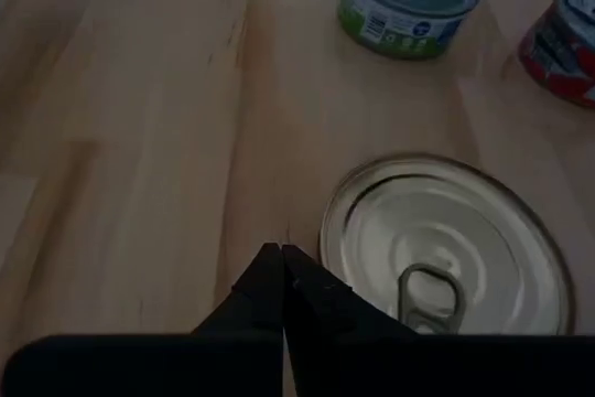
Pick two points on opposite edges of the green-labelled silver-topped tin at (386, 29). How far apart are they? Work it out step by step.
Physical span ≈ 7.1 cm
Edges: (344, 29), (457, 29)
Span in pixels = 457 - 344 = 113 px
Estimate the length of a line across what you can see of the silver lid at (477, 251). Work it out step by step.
Physical span ≈ 12.0 cm
Edges: (325, 215), (566, 273)
Span in pixels = √((566 - 325)² + (273 - 215)²) = 248 px
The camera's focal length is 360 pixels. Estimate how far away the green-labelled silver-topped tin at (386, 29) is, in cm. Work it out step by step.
Depth = focal length · physical span / span in pixels = 360 · 7.1 / 113 = 22.6 cm
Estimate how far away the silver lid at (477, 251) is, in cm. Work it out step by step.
Depth = focal length · physical span / span in pixels = 360 · 12.0 / 248 = 17.4 cm
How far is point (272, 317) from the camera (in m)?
0.063
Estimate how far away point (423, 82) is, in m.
0.232
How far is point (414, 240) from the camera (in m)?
0.175
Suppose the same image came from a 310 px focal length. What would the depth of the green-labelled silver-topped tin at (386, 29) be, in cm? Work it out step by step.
Depth = focal length · physical span / span in pixels = 310 · 7.1 / 113 = 19.5 cm
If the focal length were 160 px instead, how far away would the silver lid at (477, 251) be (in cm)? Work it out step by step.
Depth = focal length · physical span / span in pixels = 160 · 12.0 / 248 = 7.7 cm
